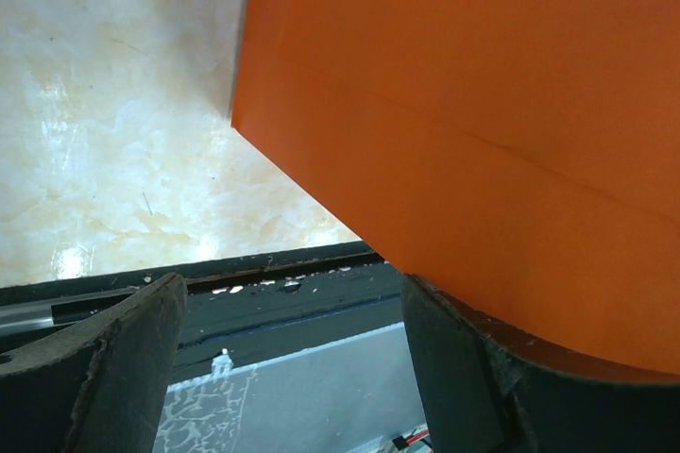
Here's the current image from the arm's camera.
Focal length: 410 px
The lateral move that lines the hand up with the orange bag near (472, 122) is 51 millimetres to the right.
From where the picture was taken, the orange bag is about 115 millimetres away.
